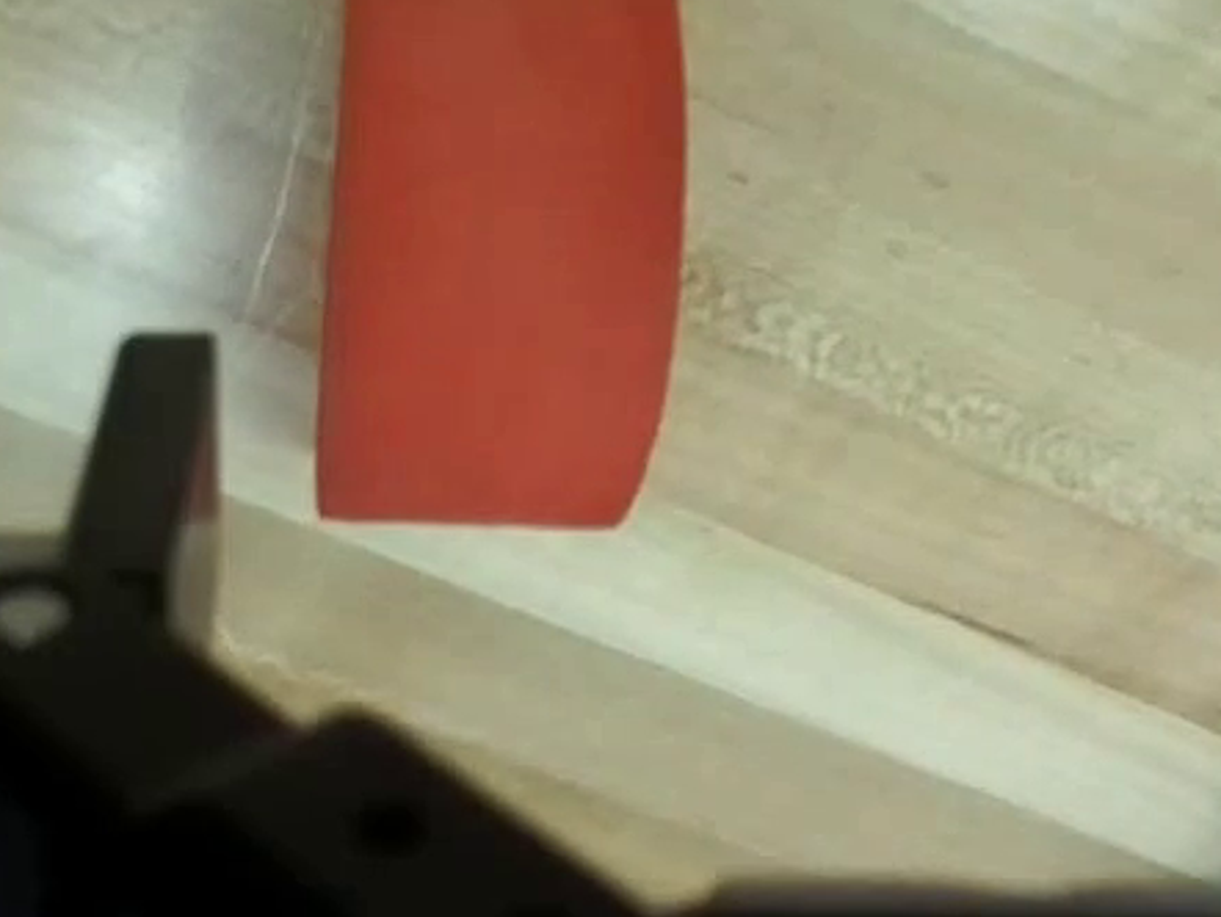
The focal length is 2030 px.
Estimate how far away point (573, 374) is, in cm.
20.8
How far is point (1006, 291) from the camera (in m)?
0.263
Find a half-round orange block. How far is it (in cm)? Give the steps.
Pixel: (509, 133)
Opposite edges: (333, 211), (680, 235)
Size in the image = √((680 − 333)² + (235 − 211)²) = 348 px
Physical size ≈ 3.5 cm
Distance from the camera = focal length × physical size ÷ size in the image = 2030 × 3.5 ÷ 348 = 20.4 cm
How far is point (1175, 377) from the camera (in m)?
0.272
